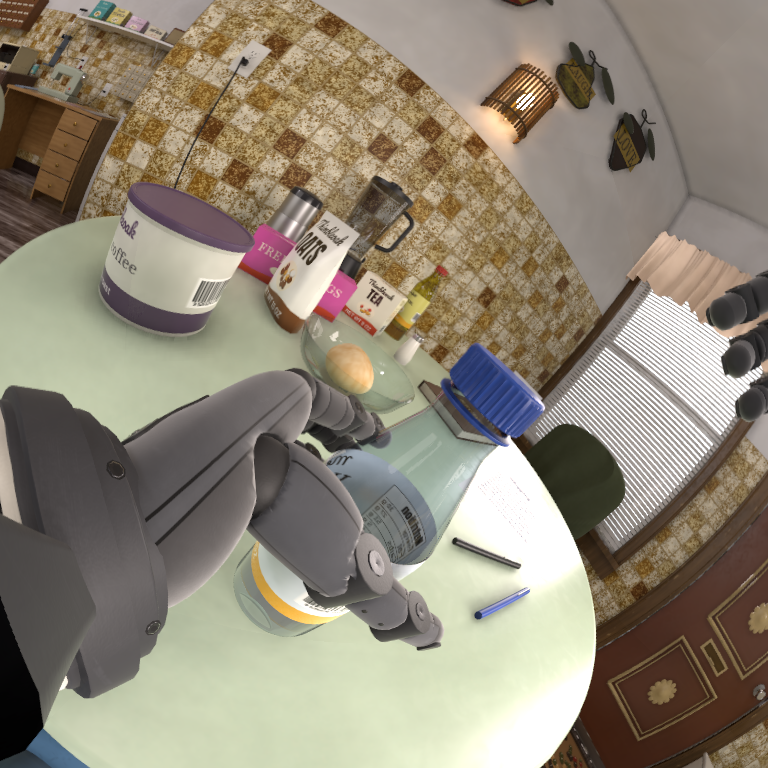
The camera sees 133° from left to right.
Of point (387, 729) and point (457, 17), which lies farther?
point (457, 17)

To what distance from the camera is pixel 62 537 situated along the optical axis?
0.085ft

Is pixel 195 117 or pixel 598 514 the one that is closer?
pixel 195 117

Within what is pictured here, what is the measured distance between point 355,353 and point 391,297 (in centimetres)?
39.6

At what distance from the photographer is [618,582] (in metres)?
1.107

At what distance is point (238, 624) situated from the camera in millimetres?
150

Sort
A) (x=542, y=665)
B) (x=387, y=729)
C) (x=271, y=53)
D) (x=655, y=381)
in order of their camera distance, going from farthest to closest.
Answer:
1. (x=655, y=381)
2. (x=271, y=53)
3. (x=542, y=665)
4. (x=387, y=729)

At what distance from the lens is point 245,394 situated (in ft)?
0.303

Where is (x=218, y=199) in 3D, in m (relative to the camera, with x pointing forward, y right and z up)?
(0.828, -0.514, 0.572)

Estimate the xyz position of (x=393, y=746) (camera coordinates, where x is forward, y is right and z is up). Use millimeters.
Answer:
(122, 6, -237)

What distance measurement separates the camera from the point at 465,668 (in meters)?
0.211

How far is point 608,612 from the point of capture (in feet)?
3.503

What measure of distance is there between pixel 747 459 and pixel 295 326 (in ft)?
6.145

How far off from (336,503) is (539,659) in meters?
0.387

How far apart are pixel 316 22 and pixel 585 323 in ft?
6.293

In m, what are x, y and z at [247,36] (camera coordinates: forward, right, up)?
(0.522, -0.402, 1.024)

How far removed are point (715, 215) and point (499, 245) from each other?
5.573ft

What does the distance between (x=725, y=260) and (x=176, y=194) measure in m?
2.400

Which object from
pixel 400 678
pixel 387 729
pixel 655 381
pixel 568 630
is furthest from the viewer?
pixel 655 381

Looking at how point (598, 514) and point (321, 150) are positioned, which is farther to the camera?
point (598, 514)

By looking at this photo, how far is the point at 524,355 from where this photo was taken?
1650 mm

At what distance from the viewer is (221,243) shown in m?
0.276

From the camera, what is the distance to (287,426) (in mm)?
101
